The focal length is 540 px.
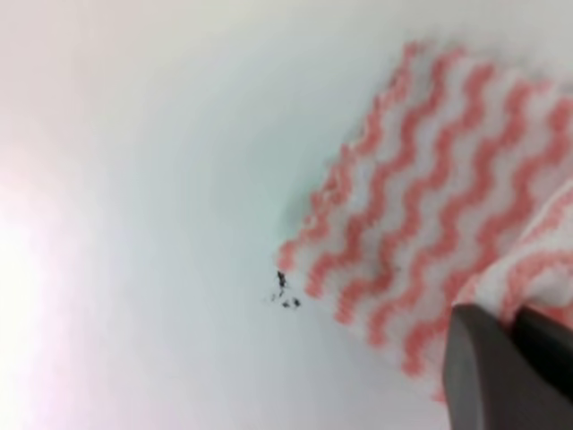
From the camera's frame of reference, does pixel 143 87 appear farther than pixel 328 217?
Yes

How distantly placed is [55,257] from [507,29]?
0.721ft

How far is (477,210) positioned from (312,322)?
78 mm

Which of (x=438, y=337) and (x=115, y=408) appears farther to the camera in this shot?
(x=115, y=408)

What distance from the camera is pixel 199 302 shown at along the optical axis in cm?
23.0

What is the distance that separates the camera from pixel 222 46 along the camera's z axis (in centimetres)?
24.2

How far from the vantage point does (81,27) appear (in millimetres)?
279

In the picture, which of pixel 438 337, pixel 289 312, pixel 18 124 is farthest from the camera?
pixel 18 124

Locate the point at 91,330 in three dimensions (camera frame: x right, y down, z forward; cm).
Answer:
(-8.5, 4.6, 25.3)

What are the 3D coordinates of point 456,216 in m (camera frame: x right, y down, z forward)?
(0.053, -0.004, 0.162)

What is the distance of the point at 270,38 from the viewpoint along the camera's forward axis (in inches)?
9.14

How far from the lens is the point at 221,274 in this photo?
22.8 cm

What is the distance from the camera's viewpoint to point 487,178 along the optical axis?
161mm

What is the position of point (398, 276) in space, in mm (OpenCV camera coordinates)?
(37, 14, 164)

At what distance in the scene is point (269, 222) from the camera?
221mm

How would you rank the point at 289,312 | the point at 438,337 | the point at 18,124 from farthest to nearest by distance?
the point at 18,124, the point at 289,312, the point at 438,337

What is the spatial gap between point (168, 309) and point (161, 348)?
1.7 cm

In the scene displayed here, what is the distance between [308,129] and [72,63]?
0.138m

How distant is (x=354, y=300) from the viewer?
16.6 cm

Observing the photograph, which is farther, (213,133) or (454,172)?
(213,133)

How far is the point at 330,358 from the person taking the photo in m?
0.204

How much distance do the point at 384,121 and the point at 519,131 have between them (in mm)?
45

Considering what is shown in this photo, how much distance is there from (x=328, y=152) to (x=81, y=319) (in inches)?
5.48
